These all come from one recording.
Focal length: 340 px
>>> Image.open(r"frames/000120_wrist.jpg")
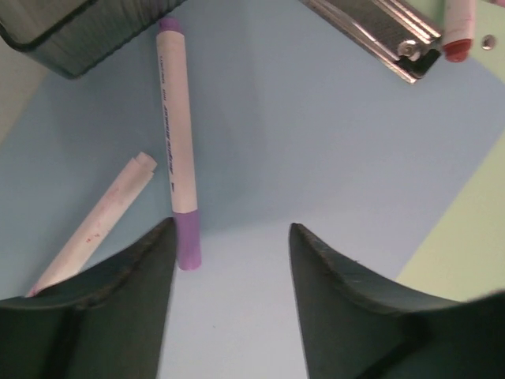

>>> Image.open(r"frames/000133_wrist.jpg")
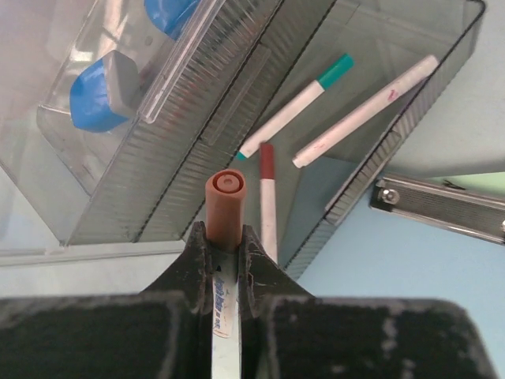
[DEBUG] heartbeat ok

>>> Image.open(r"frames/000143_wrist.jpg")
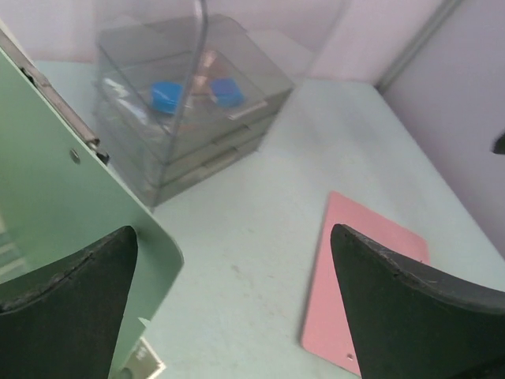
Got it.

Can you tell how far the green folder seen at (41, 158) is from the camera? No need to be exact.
8in
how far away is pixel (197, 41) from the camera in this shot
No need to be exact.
11in
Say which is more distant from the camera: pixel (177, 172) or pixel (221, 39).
Pixel (177, 172)
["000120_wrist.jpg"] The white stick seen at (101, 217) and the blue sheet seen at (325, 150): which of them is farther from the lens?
The blue sheet
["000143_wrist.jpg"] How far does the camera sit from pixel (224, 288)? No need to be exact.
18in
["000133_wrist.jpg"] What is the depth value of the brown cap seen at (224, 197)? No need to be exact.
4in
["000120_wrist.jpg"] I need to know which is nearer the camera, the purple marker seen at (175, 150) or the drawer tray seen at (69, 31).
The drawer tray
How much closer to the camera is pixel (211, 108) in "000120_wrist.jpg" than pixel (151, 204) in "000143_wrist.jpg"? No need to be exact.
12in
